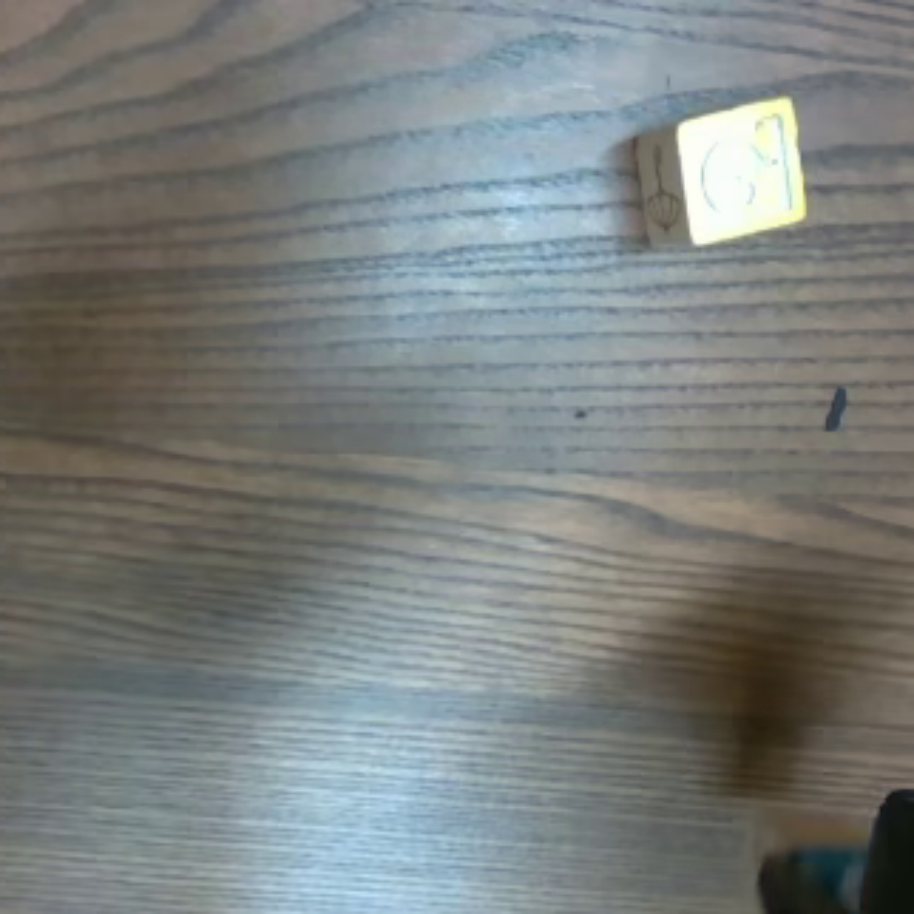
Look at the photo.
### With 10 centimetres more along my pointing direction, would I still be short of the block near (719, 166)?
yes

### Sighting down the gripper, is the block near (719, 166) within 5 centimetres of that line?
no

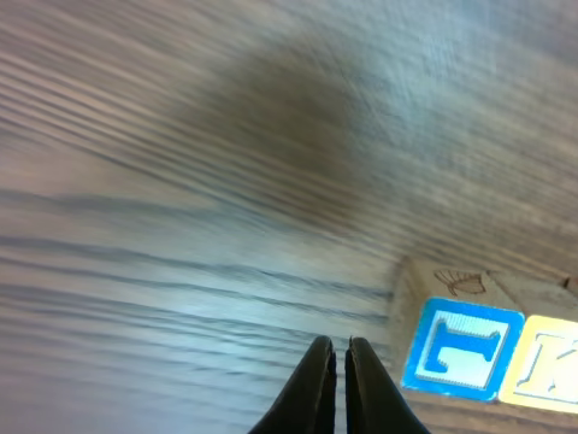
### With 4 centimetres more along my pointing direction, would I still be short of the blue block near (469, 333)?
no

